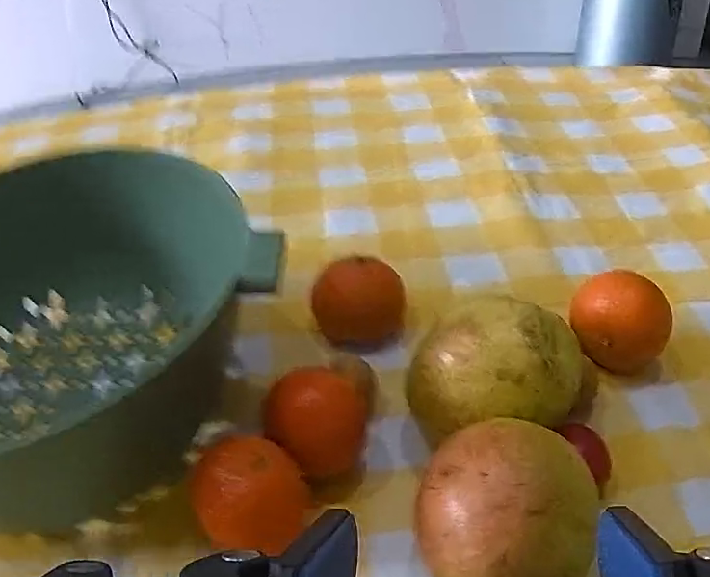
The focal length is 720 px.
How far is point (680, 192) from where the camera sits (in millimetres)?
470

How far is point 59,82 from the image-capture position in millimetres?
1661

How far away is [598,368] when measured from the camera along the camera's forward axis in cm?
33.6

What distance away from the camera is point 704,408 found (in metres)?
0.31

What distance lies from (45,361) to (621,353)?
0.28m

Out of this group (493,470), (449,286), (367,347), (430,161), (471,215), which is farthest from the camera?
(430,161)

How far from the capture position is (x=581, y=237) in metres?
0.43

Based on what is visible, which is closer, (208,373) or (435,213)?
(208,373)

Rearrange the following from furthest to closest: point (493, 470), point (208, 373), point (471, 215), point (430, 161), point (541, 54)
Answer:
1. point (541, 54)
2. point (430, 161)
3. point (471, 215)
4. point (208, 373)
5. point (493, 470)

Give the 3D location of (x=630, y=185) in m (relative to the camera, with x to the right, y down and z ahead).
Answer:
(0.191, -0.075, 0.479)

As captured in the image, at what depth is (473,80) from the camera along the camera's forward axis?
2.040 feet

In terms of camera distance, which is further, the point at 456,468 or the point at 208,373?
the point at 208,373

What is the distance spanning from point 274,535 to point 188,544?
2.02 inches

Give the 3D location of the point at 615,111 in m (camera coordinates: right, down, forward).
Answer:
(0.216, -0.154, 0.572)

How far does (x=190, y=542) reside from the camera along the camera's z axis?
271mm

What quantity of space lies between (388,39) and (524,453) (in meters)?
1.67

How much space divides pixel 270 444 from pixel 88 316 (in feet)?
0.49

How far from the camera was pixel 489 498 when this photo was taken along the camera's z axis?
221 millimetres

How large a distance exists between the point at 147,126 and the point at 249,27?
1224mm

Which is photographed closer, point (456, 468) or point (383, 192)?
point (456, 468)

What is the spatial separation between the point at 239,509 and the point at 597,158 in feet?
1.27

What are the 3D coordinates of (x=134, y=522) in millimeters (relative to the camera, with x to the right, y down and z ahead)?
(-94, 94, 278)

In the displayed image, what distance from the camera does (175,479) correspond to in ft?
0.96
